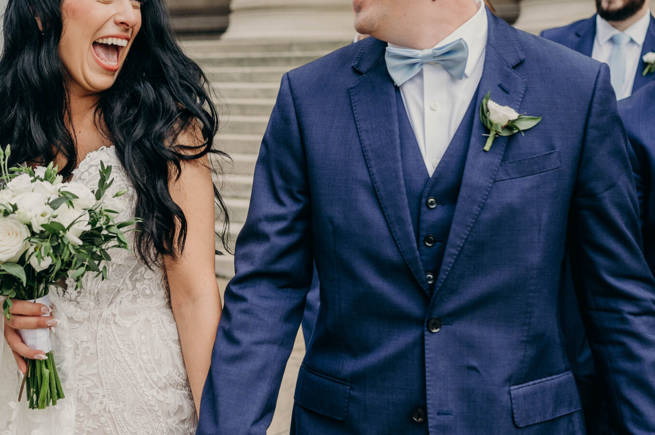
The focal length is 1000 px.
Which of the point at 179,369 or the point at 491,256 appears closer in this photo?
the point at 491,256

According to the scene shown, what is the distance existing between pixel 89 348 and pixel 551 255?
4.33 ft

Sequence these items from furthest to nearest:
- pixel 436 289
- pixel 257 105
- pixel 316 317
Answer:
pixel 257 105, pixel 316 317, pixel 436 289

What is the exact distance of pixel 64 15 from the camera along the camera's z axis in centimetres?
294

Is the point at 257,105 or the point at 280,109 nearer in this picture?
the point at 280,109

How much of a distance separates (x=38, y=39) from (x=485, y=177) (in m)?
1.46

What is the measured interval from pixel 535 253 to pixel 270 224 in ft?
2.14

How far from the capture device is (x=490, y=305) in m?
2.41

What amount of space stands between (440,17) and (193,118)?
3.00 ft

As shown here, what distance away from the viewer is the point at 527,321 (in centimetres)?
244

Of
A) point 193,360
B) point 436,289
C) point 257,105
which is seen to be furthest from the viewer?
point 257,105

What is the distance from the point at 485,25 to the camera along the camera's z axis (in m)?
2.59

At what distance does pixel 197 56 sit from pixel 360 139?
10370mm

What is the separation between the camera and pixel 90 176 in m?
2.89

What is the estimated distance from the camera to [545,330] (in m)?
2.47

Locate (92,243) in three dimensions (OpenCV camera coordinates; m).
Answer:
(-0.62, 0.07, 2.60)

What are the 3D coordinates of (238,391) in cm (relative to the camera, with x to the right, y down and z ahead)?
(-22, 43, 245)

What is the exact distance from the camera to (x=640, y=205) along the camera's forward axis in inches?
139

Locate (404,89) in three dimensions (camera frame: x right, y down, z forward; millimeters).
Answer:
(193, -324, 2537)

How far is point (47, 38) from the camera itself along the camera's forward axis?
117 inches

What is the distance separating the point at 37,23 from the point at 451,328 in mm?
1559

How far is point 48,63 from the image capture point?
9.65 ft

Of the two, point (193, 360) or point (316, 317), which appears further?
point (316, 317)
